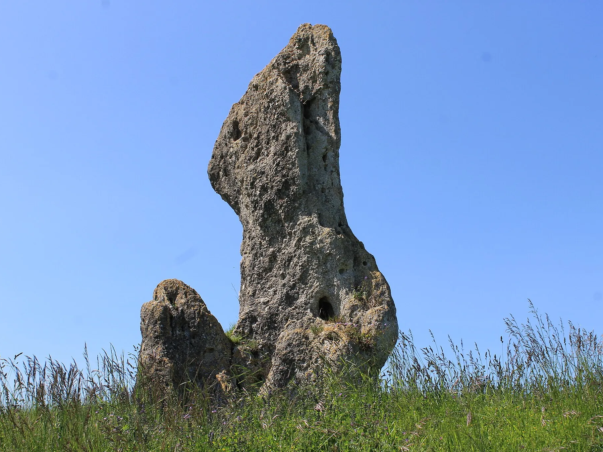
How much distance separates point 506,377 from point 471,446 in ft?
5.65

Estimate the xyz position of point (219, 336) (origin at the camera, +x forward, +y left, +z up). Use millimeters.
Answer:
(8802, 1201, -1618)

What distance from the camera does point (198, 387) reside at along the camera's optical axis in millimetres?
7033

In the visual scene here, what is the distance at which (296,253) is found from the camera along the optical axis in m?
9.04

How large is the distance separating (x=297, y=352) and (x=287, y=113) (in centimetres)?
364

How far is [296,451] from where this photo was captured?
554 centimetres

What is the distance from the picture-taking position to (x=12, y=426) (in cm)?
548

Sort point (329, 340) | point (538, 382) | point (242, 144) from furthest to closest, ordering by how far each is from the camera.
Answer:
point (242, 144) → point (329, 340) → point (538, 382)

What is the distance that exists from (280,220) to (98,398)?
3.97 meters

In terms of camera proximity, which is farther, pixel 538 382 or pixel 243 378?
pixel 243 378

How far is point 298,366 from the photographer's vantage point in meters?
8.35

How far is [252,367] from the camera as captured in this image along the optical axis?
8964mm

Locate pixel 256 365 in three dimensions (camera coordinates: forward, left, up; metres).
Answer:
(9.00, 0.66, -2.08)

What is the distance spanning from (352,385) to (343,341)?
2.63ft

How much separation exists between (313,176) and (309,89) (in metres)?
1.50

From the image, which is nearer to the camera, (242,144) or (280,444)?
(280,444)

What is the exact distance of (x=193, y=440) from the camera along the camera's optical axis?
5.67m

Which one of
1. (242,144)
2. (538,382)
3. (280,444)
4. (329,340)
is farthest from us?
(242,144)

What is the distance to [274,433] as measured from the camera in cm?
587

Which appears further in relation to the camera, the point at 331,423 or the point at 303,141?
the point at 303,141

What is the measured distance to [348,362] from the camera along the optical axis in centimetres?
773

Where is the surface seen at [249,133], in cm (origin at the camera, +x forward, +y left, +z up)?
(989, 86, 152)

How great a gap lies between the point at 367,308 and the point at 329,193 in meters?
1.93
